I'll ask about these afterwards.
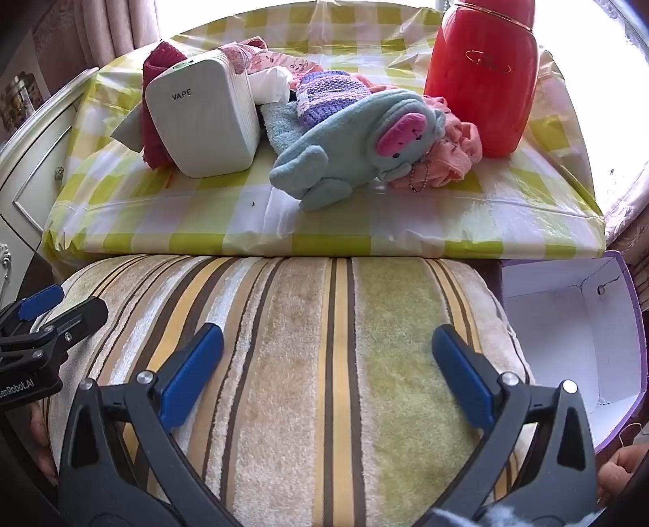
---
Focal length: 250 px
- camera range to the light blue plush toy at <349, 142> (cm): 15
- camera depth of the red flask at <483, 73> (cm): 16
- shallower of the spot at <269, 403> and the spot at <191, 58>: spot at <269, 403>
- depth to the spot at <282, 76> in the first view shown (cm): 21
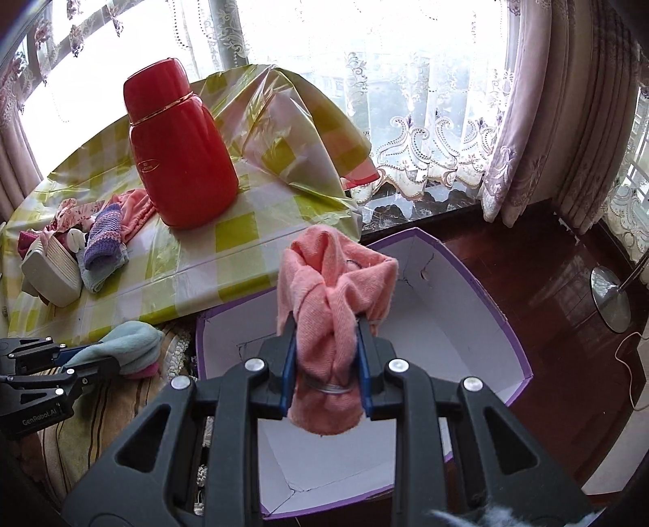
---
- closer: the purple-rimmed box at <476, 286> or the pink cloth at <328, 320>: pink cloth
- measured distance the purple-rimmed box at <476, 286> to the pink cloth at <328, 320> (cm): 23
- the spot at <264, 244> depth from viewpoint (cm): 28
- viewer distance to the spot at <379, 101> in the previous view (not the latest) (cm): 13
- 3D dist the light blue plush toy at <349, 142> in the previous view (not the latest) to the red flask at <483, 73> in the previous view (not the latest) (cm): 17
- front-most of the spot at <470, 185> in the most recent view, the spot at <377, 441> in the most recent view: spot at <377, 441> in the most recent view
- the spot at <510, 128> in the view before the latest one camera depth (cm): 19
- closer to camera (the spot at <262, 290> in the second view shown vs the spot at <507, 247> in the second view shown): spot at <262, 290> in the second view shown
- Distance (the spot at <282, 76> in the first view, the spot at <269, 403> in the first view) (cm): 27
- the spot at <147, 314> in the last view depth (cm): 23
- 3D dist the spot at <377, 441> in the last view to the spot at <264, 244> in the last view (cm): 28
